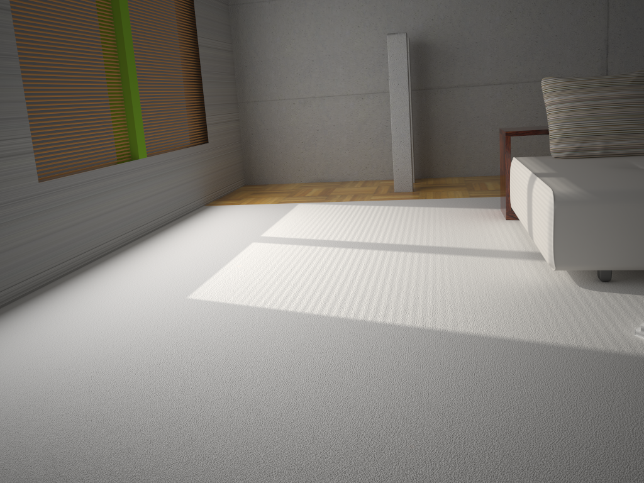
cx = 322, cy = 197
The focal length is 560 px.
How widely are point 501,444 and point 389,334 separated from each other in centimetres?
87

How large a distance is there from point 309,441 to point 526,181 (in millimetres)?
2465

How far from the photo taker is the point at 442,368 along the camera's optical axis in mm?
2188

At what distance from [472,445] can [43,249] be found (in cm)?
299

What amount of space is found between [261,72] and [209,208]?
2.12 metres

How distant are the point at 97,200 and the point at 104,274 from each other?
0.68 m

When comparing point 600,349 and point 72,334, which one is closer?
point 600,349

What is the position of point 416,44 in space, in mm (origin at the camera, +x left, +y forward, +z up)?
(-1130, 6683, 1828)

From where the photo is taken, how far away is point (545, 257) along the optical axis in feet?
9.97

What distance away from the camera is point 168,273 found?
3.71 meters

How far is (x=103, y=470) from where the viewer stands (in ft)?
5.60

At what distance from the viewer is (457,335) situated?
2.47 meters

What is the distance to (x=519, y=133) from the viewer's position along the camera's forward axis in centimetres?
436

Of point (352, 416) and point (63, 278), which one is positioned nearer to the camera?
point (352, 416)

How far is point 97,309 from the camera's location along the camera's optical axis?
3112 mm

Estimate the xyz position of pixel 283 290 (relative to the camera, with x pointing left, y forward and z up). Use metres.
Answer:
(0.22, 3.22, -0.54)

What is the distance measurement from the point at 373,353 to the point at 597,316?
1078mm

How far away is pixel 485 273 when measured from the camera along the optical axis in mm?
3266

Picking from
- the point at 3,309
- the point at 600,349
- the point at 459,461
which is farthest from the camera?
the point at 3,309

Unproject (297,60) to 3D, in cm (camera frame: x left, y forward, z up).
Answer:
(30, 699, 172)

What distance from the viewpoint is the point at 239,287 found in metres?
3.32

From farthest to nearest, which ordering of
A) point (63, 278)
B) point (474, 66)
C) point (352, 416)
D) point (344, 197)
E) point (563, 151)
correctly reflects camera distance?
point (474, 66) → point (344, 197) → point (563, 151) → point (63, 278) → point (352, 416)

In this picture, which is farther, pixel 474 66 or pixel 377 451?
pixel 474 66
